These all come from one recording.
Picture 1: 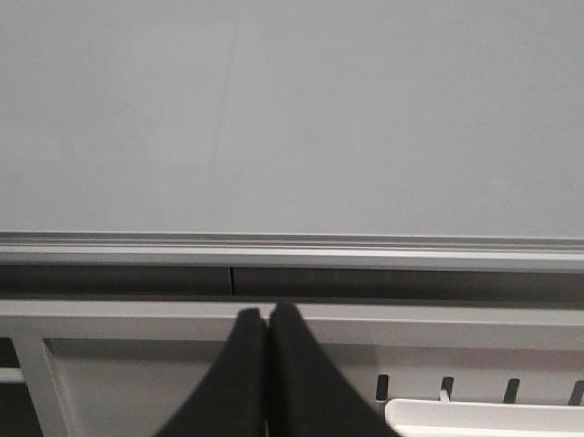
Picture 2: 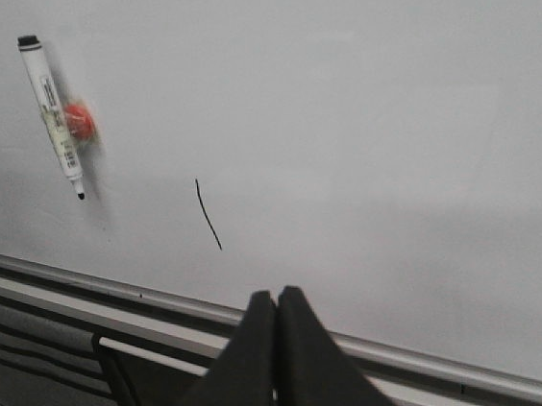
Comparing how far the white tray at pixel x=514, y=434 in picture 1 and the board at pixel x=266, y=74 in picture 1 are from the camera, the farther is the white tray.
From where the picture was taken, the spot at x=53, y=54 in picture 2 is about 36.3 cm away.
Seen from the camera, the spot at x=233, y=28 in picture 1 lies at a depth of 24.9 cm.
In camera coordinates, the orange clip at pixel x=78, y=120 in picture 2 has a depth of 37.0 cm.
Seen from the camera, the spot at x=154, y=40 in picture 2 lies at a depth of 31.7 cm.
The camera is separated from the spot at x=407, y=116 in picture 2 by 26.7 cm.
